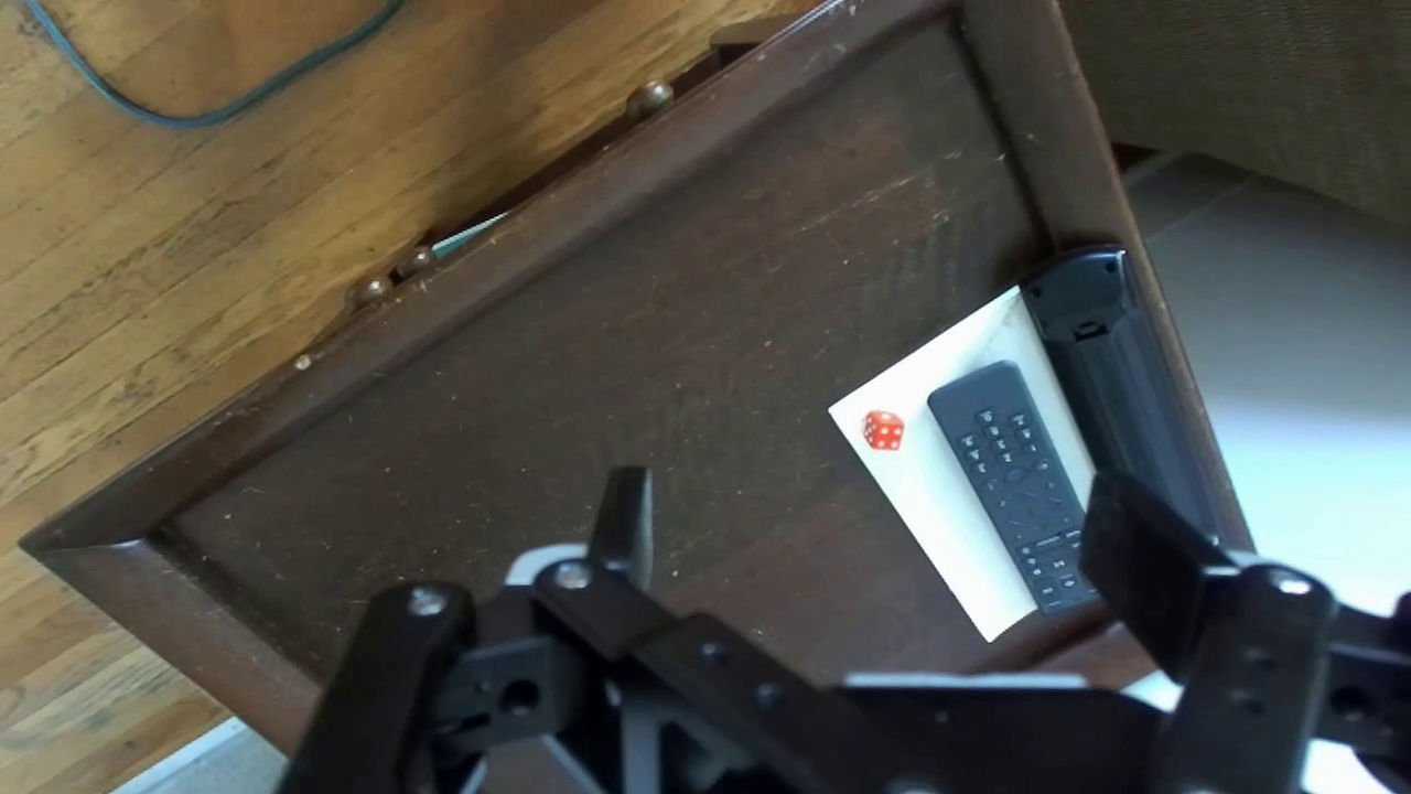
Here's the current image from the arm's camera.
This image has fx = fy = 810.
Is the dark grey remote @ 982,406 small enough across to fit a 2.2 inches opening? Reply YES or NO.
YES
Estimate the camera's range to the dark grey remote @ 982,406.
393 millimeters
